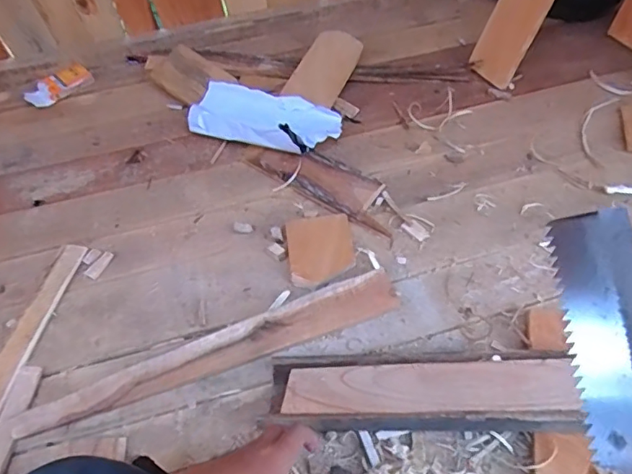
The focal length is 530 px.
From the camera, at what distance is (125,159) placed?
925 millimetres

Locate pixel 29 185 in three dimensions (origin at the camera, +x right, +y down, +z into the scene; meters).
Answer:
(-0.479, -0.086, 0.895)

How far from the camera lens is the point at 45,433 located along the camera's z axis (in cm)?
65.0

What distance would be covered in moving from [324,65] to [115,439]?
2.334 ft

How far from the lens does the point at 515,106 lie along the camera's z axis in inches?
37.20

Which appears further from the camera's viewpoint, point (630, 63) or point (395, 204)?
point (630, 63)

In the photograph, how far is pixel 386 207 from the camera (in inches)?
32.47

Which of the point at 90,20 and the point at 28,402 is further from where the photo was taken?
the point at 90,20

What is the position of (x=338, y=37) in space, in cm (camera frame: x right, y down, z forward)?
(4.3, -38.0, 102.1)

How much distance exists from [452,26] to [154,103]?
639 mm

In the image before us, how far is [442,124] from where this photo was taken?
36.59 inches

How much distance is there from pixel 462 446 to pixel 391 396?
10.9cm

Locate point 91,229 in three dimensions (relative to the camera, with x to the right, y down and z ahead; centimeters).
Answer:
(-35.4, -1.2, 84.1)

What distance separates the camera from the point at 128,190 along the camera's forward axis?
2.904 ft

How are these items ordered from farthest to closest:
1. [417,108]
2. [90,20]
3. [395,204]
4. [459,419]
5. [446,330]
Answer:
[90,20]
[417,108]
[395,204]
[446,330]
[459,419]

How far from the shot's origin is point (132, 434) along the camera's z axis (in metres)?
0.66

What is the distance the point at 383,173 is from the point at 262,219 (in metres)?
0.21

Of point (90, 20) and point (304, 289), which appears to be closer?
point (304, 289)

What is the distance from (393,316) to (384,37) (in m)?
0.66

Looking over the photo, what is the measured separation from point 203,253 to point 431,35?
2.246 ft

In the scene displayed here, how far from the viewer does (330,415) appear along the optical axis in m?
0.58

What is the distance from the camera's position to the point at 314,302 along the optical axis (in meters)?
0.71

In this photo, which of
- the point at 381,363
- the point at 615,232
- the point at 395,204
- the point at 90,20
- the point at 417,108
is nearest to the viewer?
the point at 615,232
